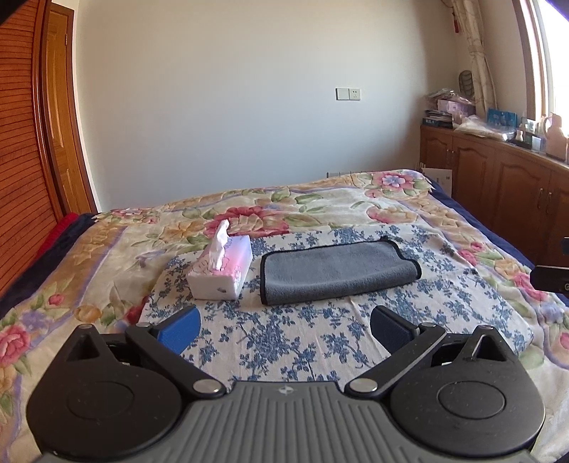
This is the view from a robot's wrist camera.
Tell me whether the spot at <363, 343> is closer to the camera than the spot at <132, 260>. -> Yes.
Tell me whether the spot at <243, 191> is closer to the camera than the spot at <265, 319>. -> No.
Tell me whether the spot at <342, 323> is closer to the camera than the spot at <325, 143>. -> Yes.
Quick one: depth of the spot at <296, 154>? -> 167.0 centimetres.
